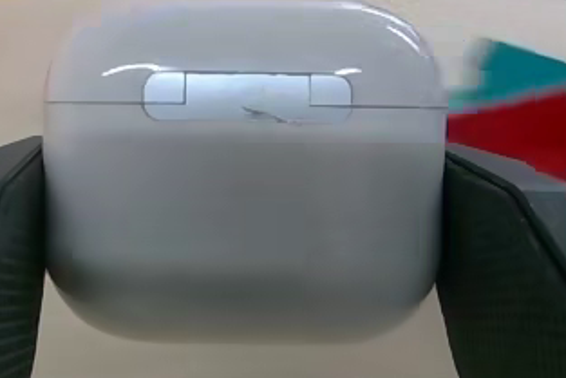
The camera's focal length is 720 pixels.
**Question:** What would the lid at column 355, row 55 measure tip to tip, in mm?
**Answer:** 46

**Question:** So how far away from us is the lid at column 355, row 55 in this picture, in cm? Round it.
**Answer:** 9

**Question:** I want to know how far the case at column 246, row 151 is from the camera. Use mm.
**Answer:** 85

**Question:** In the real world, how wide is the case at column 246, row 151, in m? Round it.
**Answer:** 0.05

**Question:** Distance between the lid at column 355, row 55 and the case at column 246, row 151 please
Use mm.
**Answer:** 18

